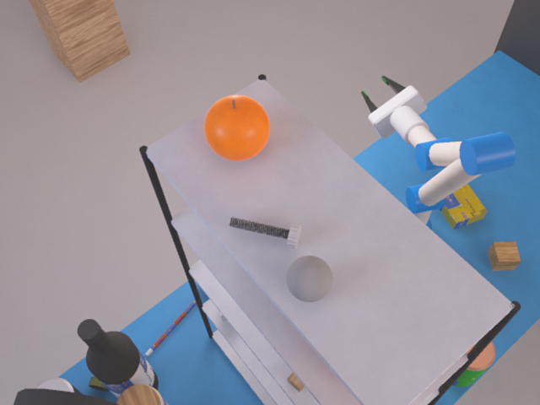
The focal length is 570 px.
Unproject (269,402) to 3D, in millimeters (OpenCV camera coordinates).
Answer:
(-1, 354, 1018)

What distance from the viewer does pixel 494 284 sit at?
1131 millimetres

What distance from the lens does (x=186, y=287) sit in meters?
1.151

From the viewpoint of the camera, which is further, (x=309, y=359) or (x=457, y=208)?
(x=457, y=208)

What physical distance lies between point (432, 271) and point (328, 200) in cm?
11.7

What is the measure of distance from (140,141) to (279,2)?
931 mm

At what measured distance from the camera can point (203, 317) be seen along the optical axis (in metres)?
0.999

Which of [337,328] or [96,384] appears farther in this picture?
[96,384]

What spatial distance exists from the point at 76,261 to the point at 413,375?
1619mm

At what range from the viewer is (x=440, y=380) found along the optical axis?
1.983ft

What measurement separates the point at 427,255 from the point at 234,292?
240 millimetres

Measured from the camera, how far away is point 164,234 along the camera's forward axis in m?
1.940

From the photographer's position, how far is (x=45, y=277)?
6.136ft

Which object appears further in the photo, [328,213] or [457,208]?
[457,208]

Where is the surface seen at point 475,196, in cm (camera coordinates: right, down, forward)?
(43.1, -1.3, 120.6)

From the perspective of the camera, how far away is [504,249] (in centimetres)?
112.4

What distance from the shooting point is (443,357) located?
0.473 meters
